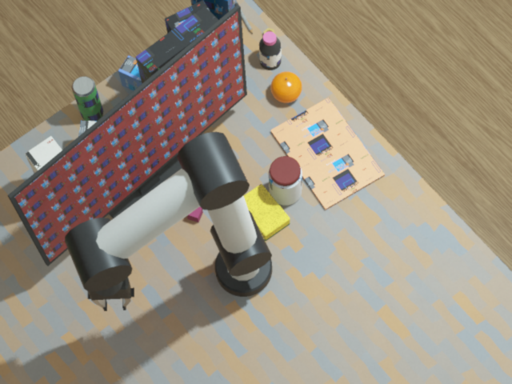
**Question:** please estimate depth for the bottle at pixel [270, 51]
Use meters.
**Answer:** 2.70 m.

**Question:** How far from the camera would you say the jar at pixel [285, 180] is (meters)?
**Answer:** 2.53 m.

**Question:** i need the depth for the point at [10, 217]
Use meters.
**Answer:** 2.64 m.

**Question:** What distance separates the can at pixel [87, 98] from the jar at pixel [285, 180] (meters)?
**Answer:** 0.49 m.

**Question:** I need to know: is the point at [433, 179] nearer the camera than the can at pixel [87, 98] is? (Y/N)
**Answer:** N.

**Question:** What's the distance from my viewpoint to the book at pixel [327, 153] (meters)?
**Answer:** 2.67 m.

